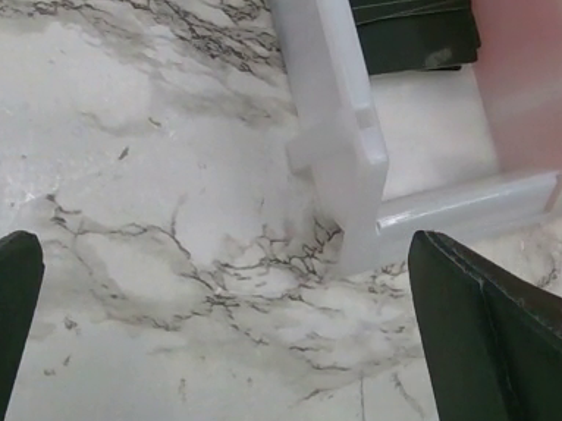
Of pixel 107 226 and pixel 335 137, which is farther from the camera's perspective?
pixel 107 226

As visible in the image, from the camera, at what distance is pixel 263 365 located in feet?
0.932

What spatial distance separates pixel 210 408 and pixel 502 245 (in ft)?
0.536

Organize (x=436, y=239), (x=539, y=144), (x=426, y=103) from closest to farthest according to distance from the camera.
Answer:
1. (x=436, y=239)
2. (x=539, y=144)
3. (x=426, y=103)

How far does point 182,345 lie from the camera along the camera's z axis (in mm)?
275

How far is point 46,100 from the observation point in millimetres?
267

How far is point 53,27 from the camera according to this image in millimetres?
270

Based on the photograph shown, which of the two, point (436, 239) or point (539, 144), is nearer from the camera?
point (436, 239)

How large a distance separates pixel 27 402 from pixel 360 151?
16.5 cm

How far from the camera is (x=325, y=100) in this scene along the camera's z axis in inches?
9.65

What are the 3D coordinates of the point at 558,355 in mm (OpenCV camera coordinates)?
(35, 18, 83)

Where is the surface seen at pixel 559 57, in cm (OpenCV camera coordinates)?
(11.9, -6.5, 27.0)

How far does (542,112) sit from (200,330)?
181mm

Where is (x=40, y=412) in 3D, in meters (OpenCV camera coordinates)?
(-0.097, 0.081, 0.256)

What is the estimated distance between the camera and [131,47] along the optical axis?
10.99 inches

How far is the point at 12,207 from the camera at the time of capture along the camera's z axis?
0.259 meters

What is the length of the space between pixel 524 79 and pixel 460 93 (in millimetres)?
36

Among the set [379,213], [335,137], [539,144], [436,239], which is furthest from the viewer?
[539,144]

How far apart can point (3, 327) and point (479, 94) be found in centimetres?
26.7

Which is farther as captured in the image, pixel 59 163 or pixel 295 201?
pixel 295 201

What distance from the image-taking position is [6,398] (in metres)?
0.129

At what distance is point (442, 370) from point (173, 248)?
168 millimetres

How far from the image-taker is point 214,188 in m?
0.285
